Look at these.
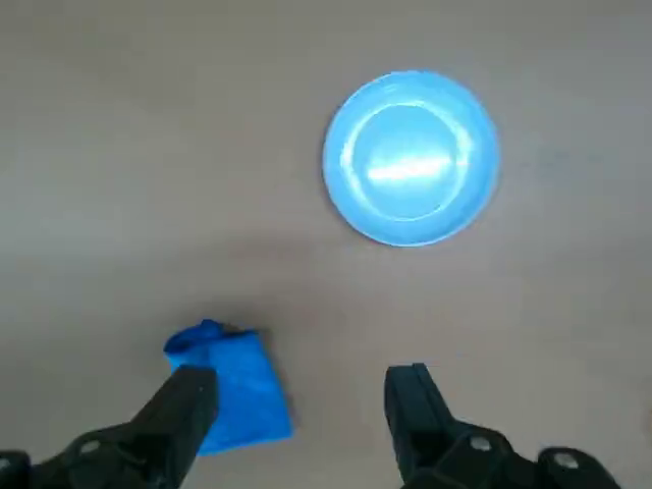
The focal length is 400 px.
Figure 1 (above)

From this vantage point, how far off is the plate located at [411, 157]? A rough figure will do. 0.47 meters
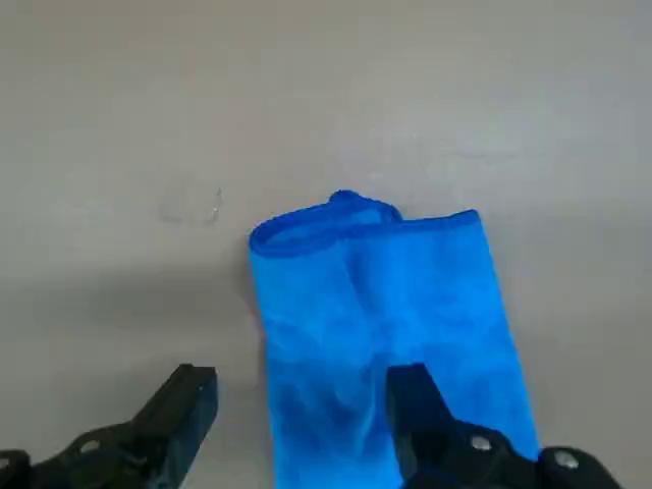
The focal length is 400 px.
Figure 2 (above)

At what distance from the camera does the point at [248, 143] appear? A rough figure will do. 0.20 meters
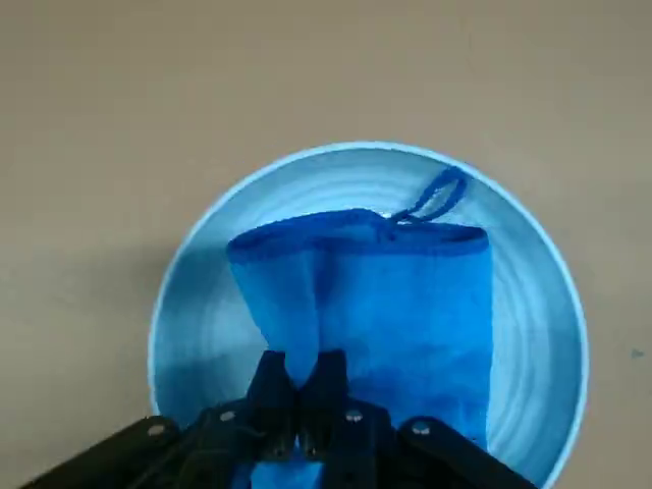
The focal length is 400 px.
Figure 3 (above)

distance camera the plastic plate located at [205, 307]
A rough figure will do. 0.19 meters
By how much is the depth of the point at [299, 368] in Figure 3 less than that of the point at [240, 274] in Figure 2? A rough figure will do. 0.07 meters
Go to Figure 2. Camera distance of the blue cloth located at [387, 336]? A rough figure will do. 0.18 meters
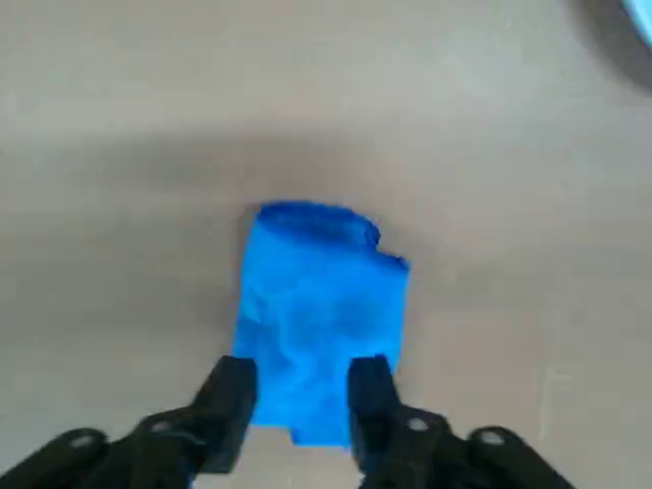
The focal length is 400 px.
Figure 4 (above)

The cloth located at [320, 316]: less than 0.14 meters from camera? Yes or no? no
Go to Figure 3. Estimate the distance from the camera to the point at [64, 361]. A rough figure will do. 0.21 meters
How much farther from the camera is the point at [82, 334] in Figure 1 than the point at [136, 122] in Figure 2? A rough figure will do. 0.30 meters
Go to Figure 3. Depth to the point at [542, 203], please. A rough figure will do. 0.20 meters
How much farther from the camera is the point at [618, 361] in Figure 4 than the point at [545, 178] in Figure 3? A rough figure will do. 0.07 meters
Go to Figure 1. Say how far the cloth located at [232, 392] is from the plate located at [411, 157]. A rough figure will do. 0.36 meters
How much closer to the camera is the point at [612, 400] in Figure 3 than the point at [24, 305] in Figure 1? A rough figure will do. 0.29 meters
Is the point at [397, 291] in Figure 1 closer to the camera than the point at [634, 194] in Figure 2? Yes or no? no
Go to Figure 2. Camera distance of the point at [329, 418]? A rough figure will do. 0.18 meters
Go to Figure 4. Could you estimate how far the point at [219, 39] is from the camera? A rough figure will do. 0.21 meters
